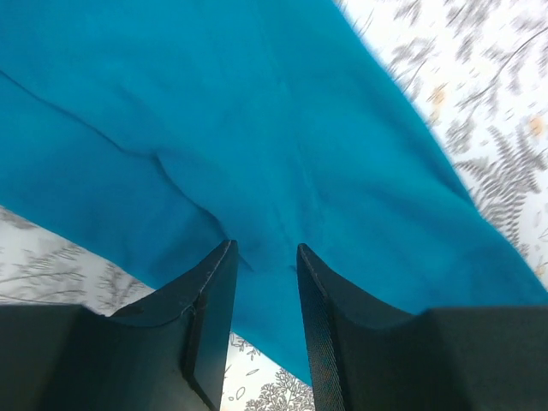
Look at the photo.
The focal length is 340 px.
Input: In terms of depth, which comes first from the camera: pixel x=271, y=283 or pixel x=49, y=169?
Output: pixel x=49, y=169
Input: Pixel x=309, y=164 is further than pixel x=435, y=393 by how much? Roughly is fine.
Output: about 148 millimeters
Input: how about pixel x=388, y=231, is it farther than 100 millimeters from the camera
Output: yes
Input: Distance of pixel x=459, y=18 from the lens? Roughly is fine.
Output: about 209 millimeters
Input: Give me the depth of pixel x=433, y=71. Roughly is fine.
Output: about 210 millimeters
Input: What distance separates pixel x=433, y=71 from pixel x=271, y=283? Roughly is fine.
Output: about 166 millimeters
